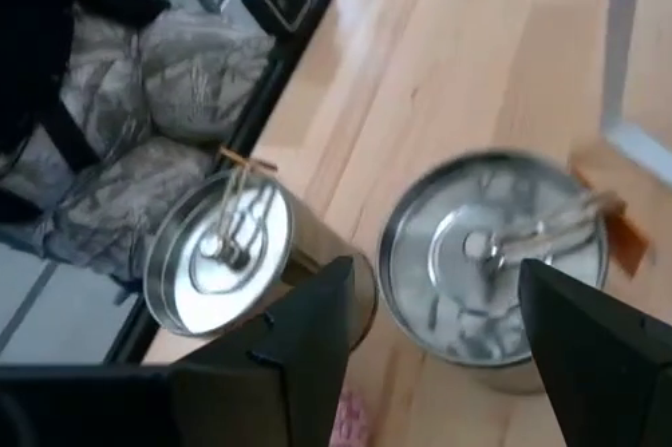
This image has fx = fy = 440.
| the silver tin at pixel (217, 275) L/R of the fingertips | left |
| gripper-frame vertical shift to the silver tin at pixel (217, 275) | down by 30 mm |
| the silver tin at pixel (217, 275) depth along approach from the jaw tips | 55 mm |
